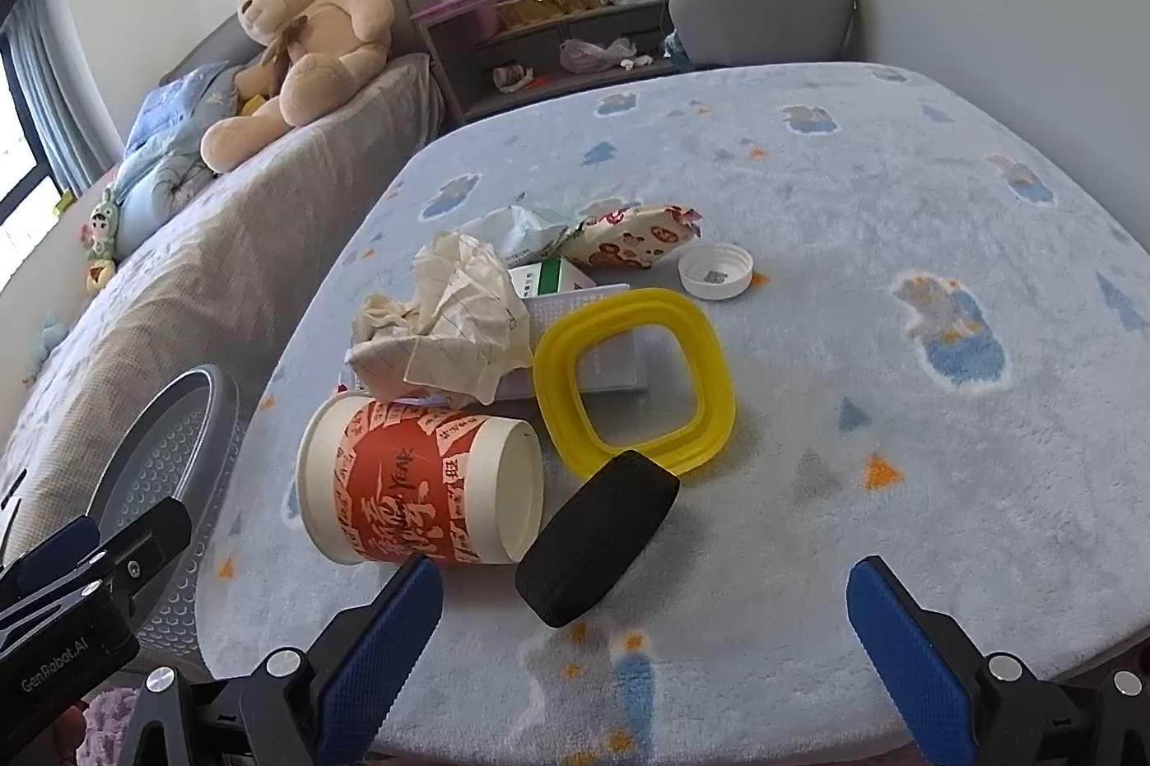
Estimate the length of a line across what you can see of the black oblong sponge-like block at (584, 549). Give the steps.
True size ≈ 6.3 cm
Edge pixels: (535, 611), (654, 463)
Apparent size = √((654 - 535)² + (611 - 463)²) = 190 px
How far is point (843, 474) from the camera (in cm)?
18.7
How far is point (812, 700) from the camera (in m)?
0.139
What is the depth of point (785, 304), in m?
0.250
